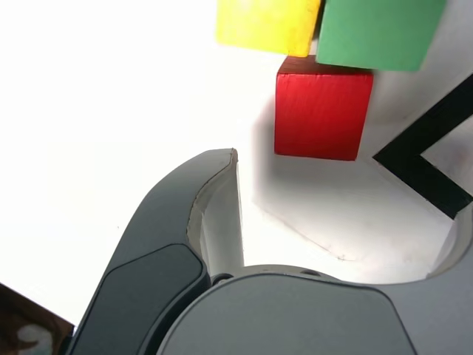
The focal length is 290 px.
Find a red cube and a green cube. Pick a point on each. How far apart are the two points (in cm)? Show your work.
Red cube: pixel (323, 112), depth ≈ 12.9 cm
Green cube: pixel (376, 32), depth ≈ 10.6 cm
Gap across the image ≈ 2.8 cm
Depth gap = 12.9 - 10.6 = 2.3 cm
Total distance = √(gap across the image² + depth gap²) = √(2.8² + 2.3²) = 3.6 cm
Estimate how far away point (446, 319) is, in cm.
5.1
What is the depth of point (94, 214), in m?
0.276
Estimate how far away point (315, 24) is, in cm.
11.2
